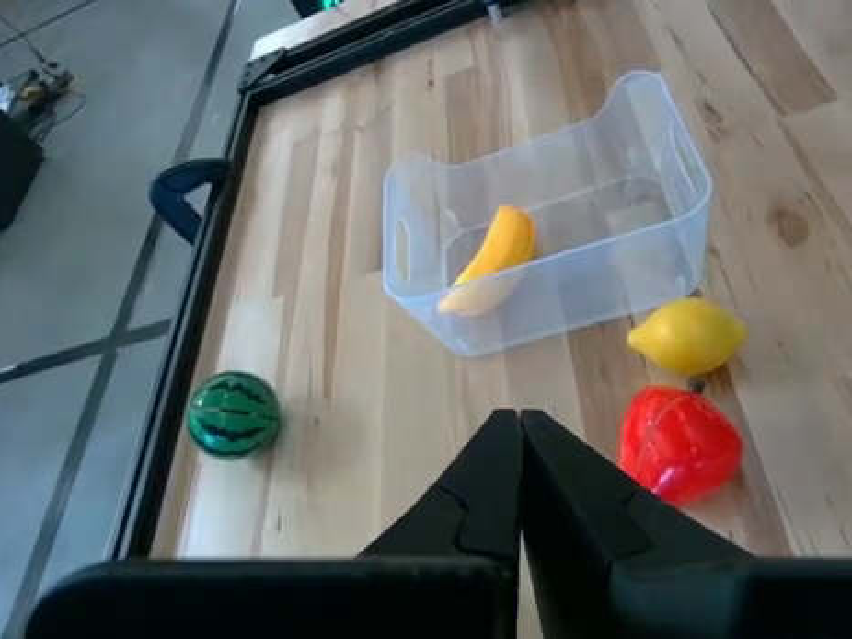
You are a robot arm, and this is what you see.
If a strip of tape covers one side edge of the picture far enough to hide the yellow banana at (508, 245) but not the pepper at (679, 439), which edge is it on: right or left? Left
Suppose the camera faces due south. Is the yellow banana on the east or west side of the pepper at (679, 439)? East
